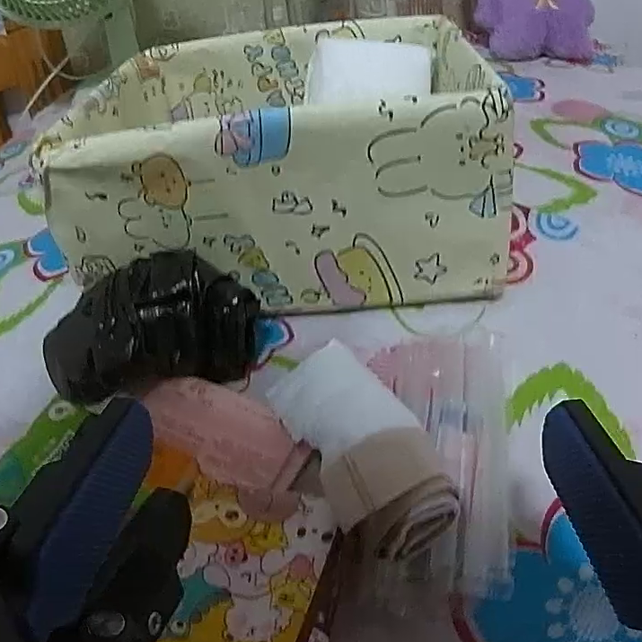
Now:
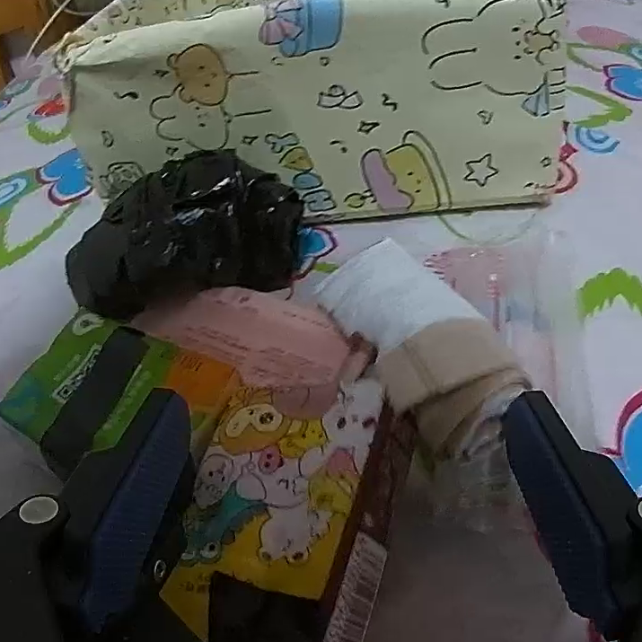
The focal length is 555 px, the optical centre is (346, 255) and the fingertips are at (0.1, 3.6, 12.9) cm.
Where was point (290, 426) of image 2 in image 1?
[253, 526]
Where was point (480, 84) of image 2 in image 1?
[426, 190]
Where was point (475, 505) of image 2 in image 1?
[393, 594]
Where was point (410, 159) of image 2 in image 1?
[361, 259]
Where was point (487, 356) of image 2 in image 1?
[415, 469]
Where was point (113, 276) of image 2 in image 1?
[83, 365]
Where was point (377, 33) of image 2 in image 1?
[324, 145]
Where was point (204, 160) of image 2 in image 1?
[167, 259]
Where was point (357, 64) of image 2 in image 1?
[307, 173]
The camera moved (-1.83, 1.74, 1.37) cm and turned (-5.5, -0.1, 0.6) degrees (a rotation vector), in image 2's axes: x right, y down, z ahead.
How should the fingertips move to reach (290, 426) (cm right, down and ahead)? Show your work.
Same point in image 1: (253, 526)
Lens distortion: too large to triangulate
Estimated depth ≈ 13.2 cm
Right of the camera = (x - centre x) * depth / focal length = (290 - 346) * 13.2 / 555 = -1.3 cm
Down from the camera = (y - centre y) * depth / focal length = (426 - 255) * 13.2 / 555 = 4.1 cm
Offset = (right, down, depth) - fingertips = (-1.3, 4.1, 13.2) - (0.1, 3.6, 12.9) = (-1.4, 0.5, 0.3) cm
Between the fingers? yes
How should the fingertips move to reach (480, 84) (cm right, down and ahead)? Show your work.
Same point in image 1: (426, 190)
Lens distortion: too large to triangulate
Estimated depth ≈ 19.1 cm
Right of the camera ≈ 4.9 cm
Down from the camera ≈ -6.2 cm
Offset = (right, down, depth) - fingertips = (4.9, -6.2, 19.1) - (0.1, 3.6, 12.9) = (4.8, -9.8, 6.2) cm
Between the fingers? no
